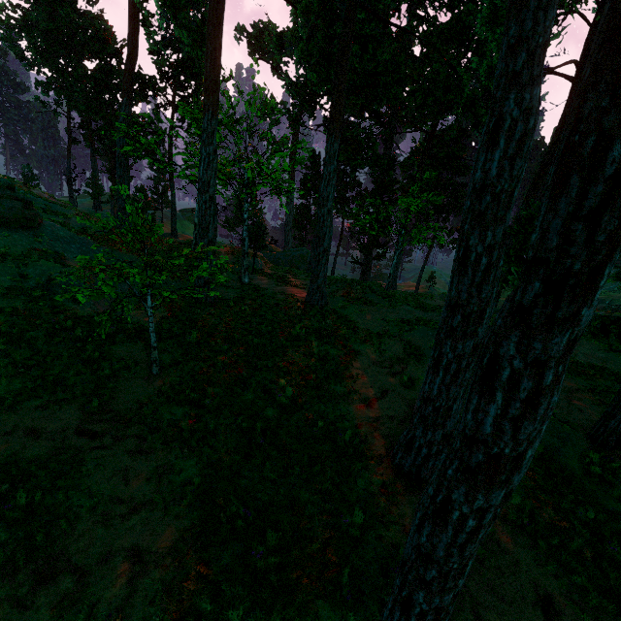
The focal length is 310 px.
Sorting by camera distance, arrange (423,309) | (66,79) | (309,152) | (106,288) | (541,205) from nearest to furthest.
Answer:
1. (541,205)
2. (106,288)
3. (309,152)
4. (423,309)
5. (66,79)

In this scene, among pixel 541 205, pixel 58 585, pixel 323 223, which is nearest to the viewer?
pixel 541 205

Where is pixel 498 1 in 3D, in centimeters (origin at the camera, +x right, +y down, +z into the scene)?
(1019, -1676, 1684)

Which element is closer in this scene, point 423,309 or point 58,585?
point 58,585

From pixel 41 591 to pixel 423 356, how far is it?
1259cm

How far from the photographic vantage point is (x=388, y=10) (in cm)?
4009

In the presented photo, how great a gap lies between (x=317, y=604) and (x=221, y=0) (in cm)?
2009

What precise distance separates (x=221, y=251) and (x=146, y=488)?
2489cm

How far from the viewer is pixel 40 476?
6.02m

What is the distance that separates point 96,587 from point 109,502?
4.88ft

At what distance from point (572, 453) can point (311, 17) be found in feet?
76.2

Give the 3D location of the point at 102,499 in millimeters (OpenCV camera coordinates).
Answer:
(-3943, 3576, 5883)

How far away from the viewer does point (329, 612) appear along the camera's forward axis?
4664 millimetres

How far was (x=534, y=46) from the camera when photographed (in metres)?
4.81

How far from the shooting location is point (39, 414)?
24.9 ft

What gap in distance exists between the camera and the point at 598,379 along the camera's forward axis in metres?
11.9

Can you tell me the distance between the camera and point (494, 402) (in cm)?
227

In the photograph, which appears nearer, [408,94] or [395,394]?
[395,394]

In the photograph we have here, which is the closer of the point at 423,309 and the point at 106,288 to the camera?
the point at 106,288

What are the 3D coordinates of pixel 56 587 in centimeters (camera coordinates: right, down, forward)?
(-371, 405, 454)

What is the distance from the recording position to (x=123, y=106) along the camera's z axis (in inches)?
870

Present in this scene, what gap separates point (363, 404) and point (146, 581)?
264 inches

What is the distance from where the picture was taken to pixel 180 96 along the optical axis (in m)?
33.3
